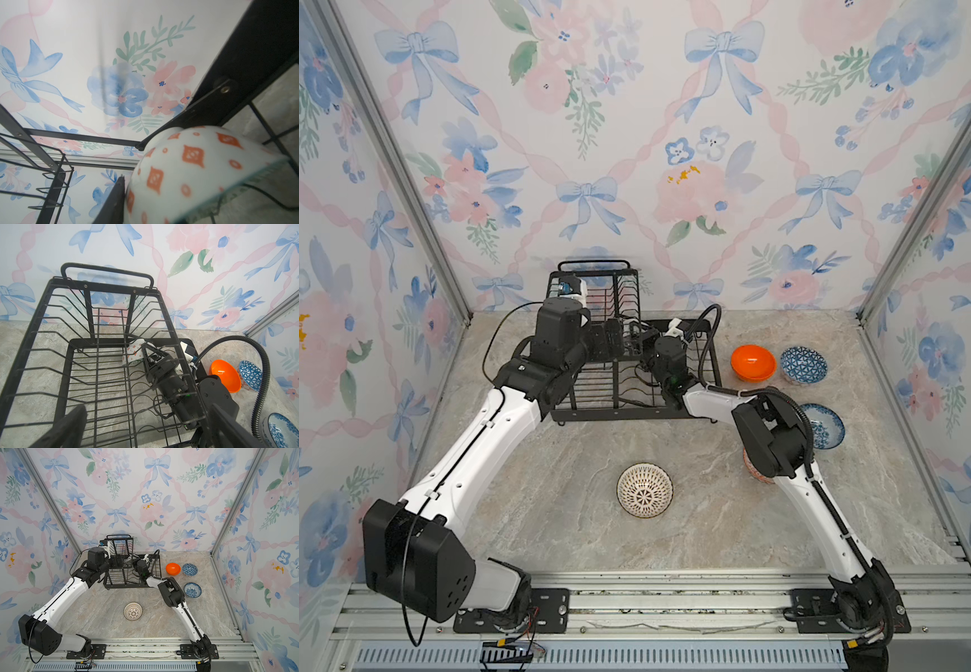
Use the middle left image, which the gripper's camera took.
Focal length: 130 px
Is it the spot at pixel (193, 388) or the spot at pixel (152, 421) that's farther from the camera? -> the spot at pixel (152, 421)
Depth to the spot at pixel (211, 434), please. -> 8.9 cm
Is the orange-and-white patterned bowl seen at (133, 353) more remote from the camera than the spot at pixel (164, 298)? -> no
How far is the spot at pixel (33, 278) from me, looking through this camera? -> 34.3 cm
